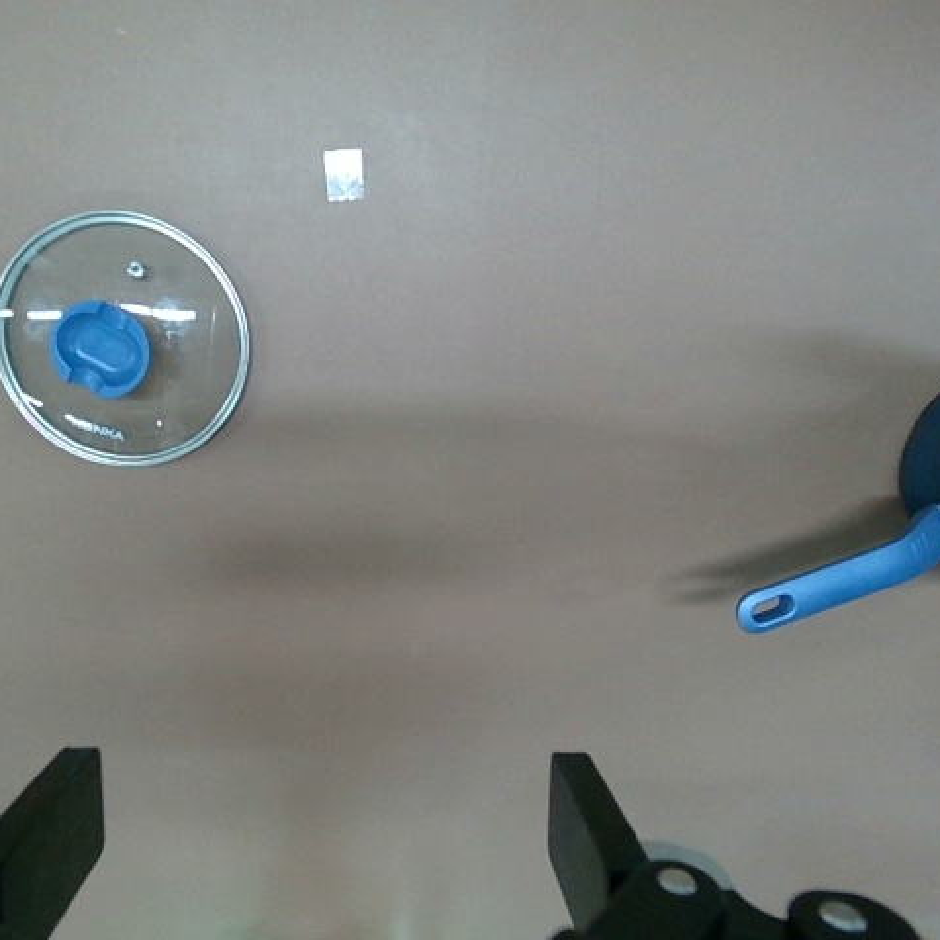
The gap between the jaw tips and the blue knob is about 14.5 in.
